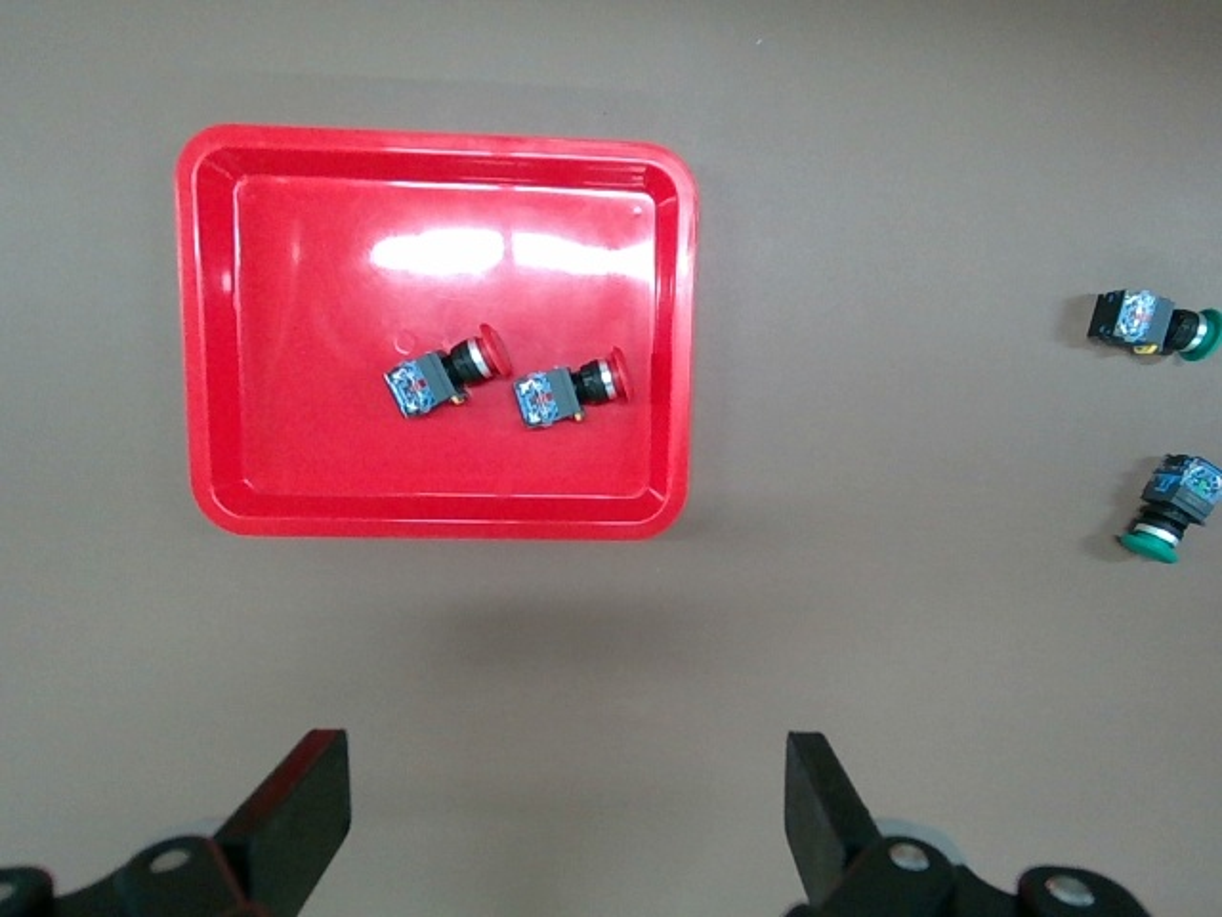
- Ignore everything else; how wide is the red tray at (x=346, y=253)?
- Roughly 33.1 centimetres.
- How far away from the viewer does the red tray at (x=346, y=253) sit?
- That's 50.1 centimetres.
